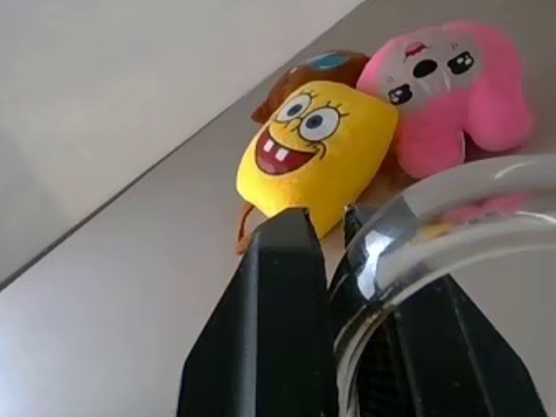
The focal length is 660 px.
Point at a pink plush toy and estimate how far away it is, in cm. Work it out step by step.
Pixel: (449, 76)
Edge pixels: (399, 110), (522, 70)
Span in the image = sqrt((522 - 399)^2 + (110 - 70)^2) = 129 px
True span ≈ 6.7 cm
Depth = focal length * true span / span in the image = 660 * 6.7 / 129 = 34.3 cm
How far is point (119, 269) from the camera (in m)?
0.433
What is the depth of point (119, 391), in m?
0.329
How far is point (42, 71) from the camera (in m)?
0.636
